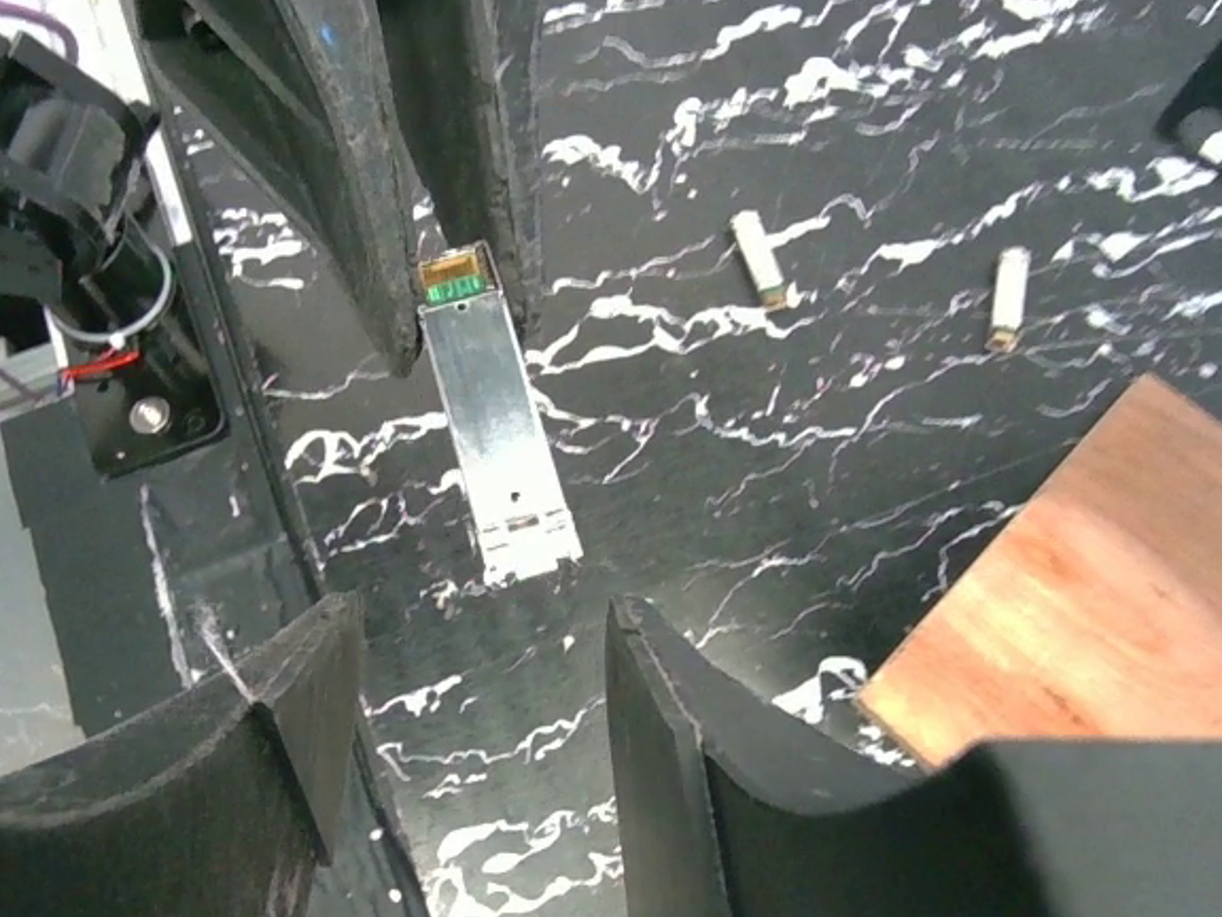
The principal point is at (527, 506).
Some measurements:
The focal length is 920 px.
What is the position of the small metal bracket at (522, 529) in mm, measured from the camera along the axes x right, y up, z forward?
=> [-1, -3, 131]
